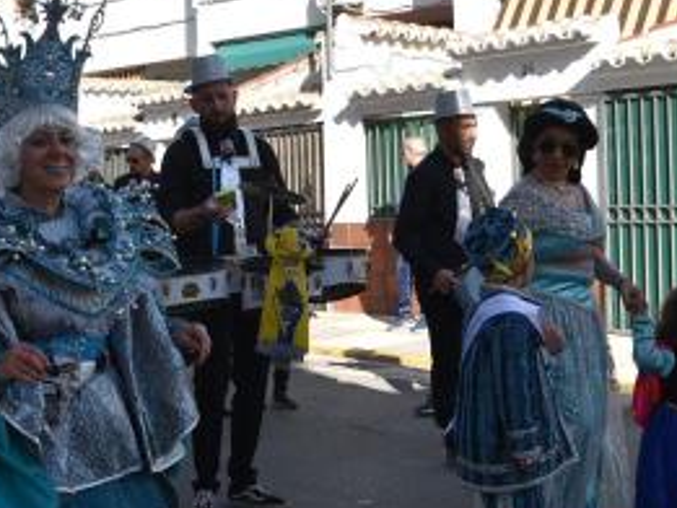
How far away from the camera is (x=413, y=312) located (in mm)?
14765

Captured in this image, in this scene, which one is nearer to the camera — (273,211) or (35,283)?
(35,283)

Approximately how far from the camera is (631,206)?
514 inches

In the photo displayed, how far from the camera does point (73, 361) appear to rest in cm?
340

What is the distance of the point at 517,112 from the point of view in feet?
47.3

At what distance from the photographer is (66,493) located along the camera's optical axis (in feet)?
10.9

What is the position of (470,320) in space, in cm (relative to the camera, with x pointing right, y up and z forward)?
(46, -23, 465)

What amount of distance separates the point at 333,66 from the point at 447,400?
29.7 ft

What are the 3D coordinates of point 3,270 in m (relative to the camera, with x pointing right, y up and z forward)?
(-0.84, -0.04, 3.32)

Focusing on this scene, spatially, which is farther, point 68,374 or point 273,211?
point 273,211

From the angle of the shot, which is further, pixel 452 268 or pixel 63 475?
pixel 452 268

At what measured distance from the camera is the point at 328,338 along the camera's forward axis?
13596 millimetres

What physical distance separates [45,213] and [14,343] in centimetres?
42

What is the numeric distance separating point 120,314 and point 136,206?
370 mm

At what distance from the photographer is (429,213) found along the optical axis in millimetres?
7213

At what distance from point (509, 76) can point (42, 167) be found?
11.1 meters

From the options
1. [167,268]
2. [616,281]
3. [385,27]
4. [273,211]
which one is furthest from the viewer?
[385,27]

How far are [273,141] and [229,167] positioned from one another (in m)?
11.0

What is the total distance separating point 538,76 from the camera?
545 inches

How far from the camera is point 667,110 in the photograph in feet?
41.4

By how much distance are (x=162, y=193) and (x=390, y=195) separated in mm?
9439

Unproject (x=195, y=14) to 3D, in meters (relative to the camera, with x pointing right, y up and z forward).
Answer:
(-2.68, 4.51, 24.85)

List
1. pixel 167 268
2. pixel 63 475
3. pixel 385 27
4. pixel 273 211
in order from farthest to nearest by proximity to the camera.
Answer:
pixel 385 27
pixel 273 211
pixel 167 268
pixel 63 475
